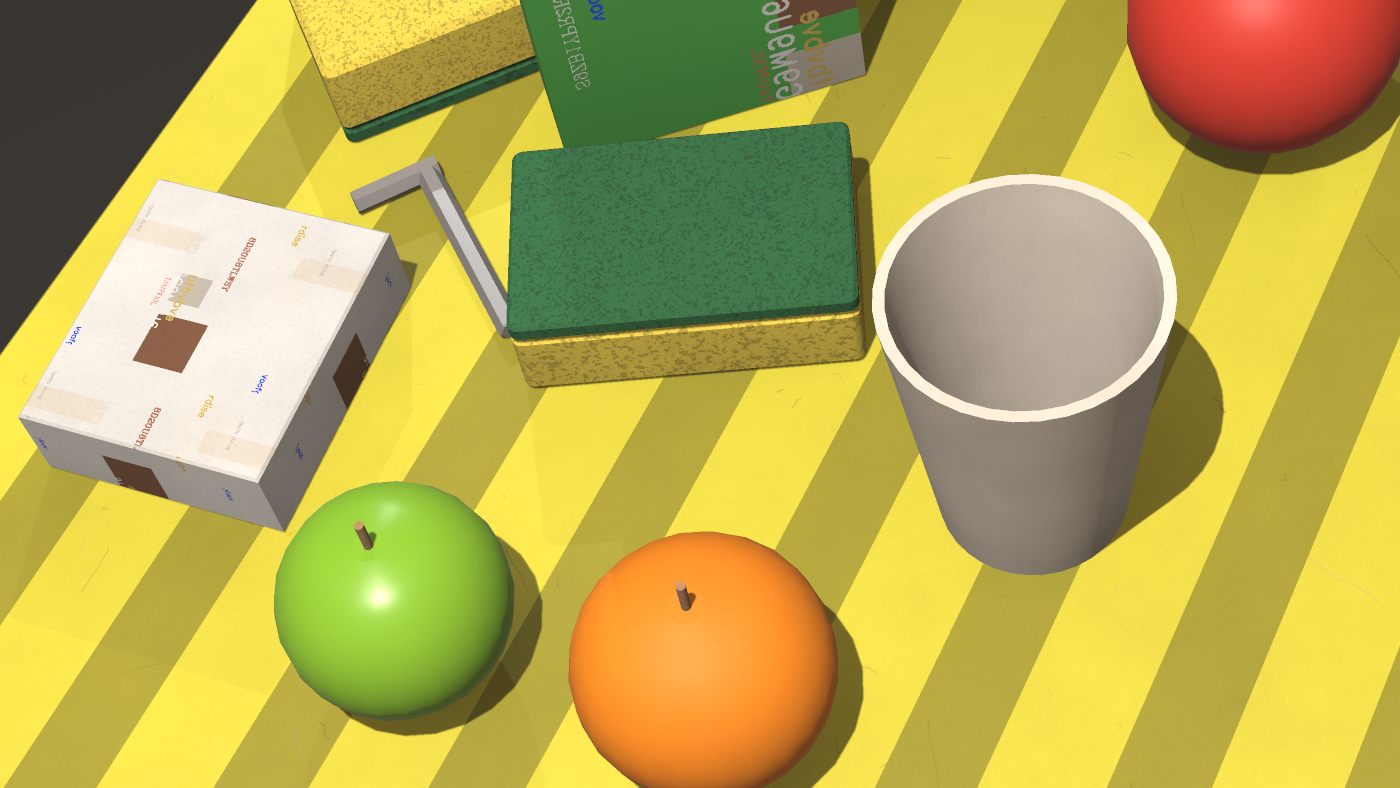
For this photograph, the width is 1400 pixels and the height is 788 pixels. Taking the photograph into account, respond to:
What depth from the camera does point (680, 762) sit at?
2.016 ft

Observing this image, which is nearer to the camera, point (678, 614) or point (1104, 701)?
point (678, 614)

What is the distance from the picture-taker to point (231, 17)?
5.835 ft

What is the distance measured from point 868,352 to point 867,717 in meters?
0.11

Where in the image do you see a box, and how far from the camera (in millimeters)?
[218, 353], 717 millimeters

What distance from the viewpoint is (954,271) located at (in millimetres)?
650

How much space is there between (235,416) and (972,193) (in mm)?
214

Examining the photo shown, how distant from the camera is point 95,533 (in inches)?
28.49

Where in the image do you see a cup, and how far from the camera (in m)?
[1027,339], 0.676 m

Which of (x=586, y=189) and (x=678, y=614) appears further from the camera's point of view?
(x=586, y=189)

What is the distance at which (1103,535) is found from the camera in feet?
2.20

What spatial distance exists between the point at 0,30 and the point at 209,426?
1183 mm

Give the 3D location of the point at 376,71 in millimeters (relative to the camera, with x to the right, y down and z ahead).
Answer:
(-96, -96, 768)

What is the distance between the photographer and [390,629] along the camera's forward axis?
2.086 feet

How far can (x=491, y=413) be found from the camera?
0.73 m

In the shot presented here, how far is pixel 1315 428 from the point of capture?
690 millimetres

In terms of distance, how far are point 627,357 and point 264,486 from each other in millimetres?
106

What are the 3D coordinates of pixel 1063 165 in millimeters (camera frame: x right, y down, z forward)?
(106, -66, 749)

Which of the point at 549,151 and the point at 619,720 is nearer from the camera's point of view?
the point at 619,720
